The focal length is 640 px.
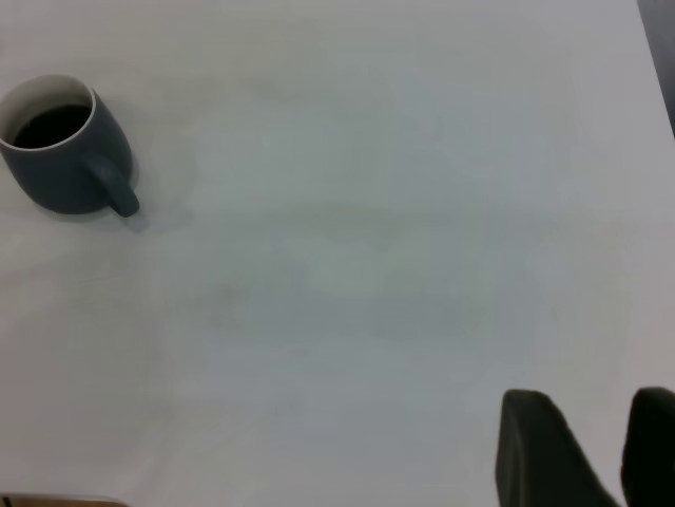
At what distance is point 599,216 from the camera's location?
56.0 cm

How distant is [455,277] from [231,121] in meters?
0.257

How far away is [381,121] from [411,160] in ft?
0.171

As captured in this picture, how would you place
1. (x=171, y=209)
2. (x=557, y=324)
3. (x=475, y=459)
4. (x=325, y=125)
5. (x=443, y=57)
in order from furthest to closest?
(x=443, y=57) > (x=325, y=125) > (x=171, y=209) > (x=557, y=324) > (x=475, y=459)

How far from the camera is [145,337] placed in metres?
0.500

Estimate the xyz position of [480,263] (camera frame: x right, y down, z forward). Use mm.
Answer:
(124, 4, 535)

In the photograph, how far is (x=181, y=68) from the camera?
2.107 feet

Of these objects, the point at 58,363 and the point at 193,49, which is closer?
the point at 58,363

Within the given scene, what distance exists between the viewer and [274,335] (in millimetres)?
502

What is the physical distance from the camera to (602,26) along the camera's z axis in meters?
0.677

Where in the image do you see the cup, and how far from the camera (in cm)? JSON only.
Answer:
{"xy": [66, 160], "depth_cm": 49.6}

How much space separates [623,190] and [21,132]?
51.2 centimetres

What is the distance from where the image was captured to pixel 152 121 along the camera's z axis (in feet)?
1.993

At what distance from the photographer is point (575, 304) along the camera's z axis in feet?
1.697

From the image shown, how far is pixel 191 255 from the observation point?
0.537 metres

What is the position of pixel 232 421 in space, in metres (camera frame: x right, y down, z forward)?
(-0.072, 0.119, 0.468)

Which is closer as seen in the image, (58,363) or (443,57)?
(58,363)

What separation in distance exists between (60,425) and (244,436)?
13.3 cm
